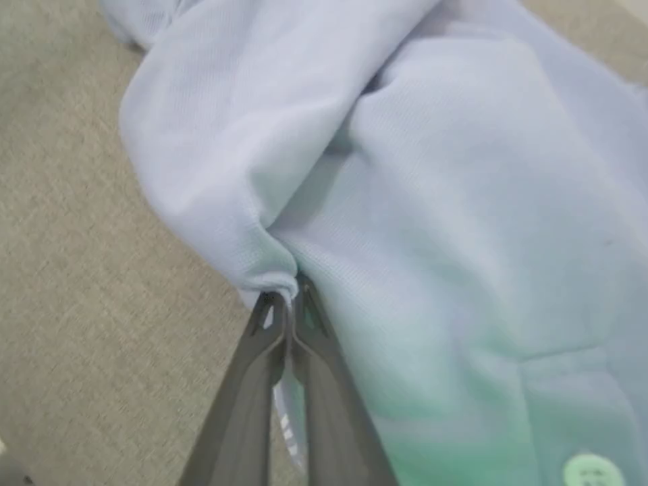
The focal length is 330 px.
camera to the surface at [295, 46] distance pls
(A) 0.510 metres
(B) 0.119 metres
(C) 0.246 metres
B
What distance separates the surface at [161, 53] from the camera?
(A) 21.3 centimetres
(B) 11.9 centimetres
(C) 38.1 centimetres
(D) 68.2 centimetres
B
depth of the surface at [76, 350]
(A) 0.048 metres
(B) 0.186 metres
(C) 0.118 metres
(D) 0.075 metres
C
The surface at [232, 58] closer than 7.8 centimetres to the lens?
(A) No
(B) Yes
A
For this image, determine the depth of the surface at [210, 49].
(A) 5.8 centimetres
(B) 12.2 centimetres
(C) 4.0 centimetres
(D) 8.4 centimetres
B
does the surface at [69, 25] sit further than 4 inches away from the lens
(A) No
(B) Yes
B
